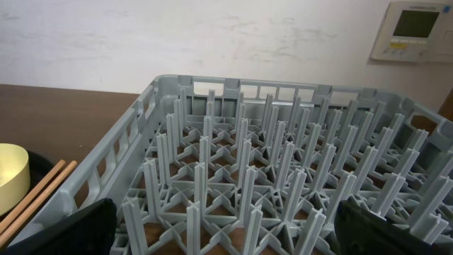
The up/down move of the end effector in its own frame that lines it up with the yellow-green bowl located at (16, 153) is 9.2 centimeters down.
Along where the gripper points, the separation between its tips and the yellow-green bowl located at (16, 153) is 19.5 centimeters.
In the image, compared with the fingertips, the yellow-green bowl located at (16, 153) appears higher.
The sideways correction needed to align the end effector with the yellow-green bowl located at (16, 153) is 28.6 centimeters left.
